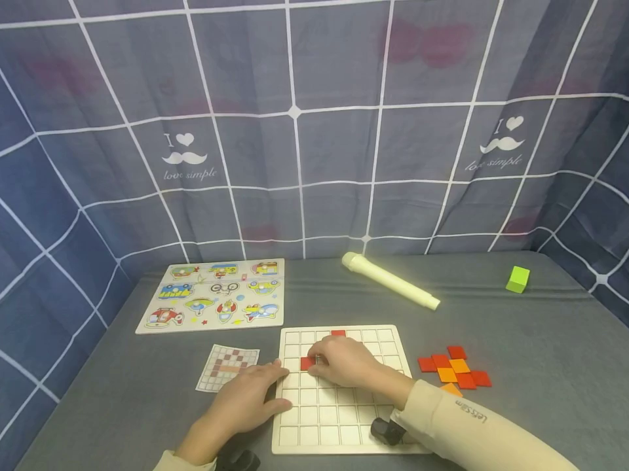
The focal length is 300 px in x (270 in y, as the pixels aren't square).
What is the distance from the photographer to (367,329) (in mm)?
583

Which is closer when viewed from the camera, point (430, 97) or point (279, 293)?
point (430, 97)

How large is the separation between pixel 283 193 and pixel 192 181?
197mm

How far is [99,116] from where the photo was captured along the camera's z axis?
50.9cm

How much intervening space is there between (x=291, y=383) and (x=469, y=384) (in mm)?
285

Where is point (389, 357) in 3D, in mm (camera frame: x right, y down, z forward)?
(131, 237, 535)

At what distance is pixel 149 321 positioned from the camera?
24.08 inches

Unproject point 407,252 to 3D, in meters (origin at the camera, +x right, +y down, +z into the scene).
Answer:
(0.233, 0.048, 0.770)

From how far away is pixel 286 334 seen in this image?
22.97 inches

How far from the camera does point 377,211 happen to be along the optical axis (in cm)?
69.9

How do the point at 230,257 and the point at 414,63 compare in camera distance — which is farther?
the point at 230,257

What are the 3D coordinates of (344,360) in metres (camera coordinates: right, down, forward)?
(0.043, 0.202, 0.442)

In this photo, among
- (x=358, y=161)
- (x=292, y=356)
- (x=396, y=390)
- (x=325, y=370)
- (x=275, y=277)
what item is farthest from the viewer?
(x=275, y=277)

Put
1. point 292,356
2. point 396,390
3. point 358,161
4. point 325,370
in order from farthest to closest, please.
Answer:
point 358,161 → point 292,356 → point 325,370 → point 396,390

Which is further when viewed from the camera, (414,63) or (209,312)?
(209,312)

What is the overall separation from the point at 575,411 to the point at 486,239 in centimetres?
40.5

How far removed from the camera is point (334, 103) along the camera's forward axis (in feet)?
1.785

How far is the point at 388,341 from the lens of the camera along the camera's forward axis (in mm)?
562

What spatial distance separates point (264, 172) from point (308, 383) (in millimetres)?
440

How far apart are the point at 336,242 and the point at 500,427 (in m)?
0.496

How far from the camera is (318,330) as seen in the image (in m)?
0.591

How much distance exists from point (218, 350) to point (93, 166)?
464mm

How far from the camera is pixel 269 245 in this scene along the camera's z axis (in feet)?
2.518
